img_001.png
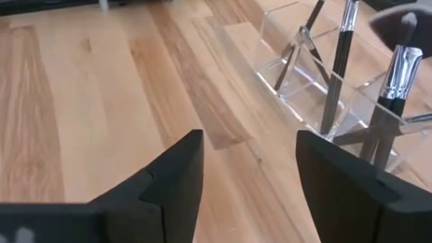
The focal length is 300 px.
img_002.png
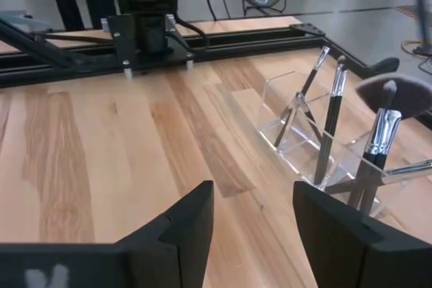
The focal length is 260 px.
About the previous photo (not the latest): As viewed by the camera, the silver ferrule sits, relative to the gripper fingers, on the right.
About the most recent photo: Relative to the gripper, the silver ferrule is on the right.
